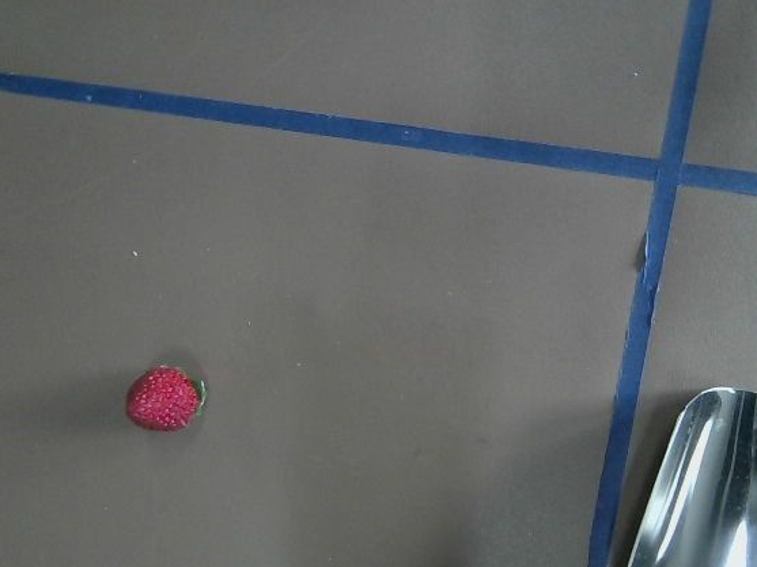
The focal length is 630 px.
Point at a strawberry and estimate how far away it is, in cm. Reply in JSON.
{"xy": [165, 397], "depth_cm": 29.3}
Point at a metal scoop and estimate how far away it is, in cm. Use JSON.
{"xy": [745, 560], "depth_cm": 27.0}
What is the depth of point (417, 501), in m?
0.306
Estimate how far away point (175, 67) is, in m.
0.312
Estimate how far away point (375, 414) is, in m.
0.306
